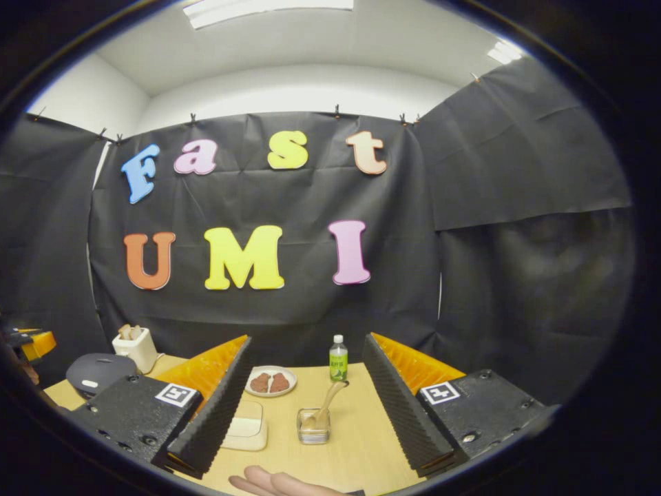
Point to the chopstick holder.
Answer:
(312, 427)

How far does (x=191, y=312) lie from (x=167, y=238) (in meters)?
0.40

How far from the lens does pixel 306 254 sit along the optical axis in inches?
36.82

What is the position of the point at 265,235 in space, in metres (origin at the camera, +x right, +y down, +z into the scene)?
(-0.279, -0.063, 0.925)

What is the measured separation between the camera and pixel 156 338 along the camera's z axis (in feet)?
2.37

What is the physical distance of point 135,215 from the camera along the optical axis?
759 mm

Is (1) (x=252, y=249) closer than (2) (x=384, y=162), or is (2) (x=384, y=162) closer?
(1) (x=252, y=249)

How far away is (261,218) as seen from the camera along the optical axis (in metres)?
0.93

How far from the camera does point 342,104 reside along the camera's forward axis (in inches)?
42.79

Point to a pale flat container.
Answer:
(248,428)

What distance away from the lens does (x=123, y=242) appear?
2.366ft

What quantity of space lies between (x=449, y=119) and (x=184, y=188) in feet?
4.47

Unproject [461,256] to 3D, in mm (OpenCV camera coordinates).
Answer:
(590, 40, 865)

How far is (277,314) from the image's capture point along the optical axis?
87.9cm

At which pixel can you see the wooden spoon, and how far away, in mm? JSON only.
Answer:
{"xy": [333, 391], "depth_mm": 427}

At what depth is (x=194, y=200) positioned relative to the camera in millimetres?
864

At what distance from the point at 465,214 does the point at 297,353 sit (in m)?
1.00

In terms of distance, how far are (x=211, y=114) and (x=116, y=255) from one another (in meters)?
1.03

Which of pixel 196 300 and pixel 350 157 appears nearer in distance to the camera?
pixel 196 300

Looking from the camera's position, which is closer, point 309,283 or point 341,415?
point 341,415
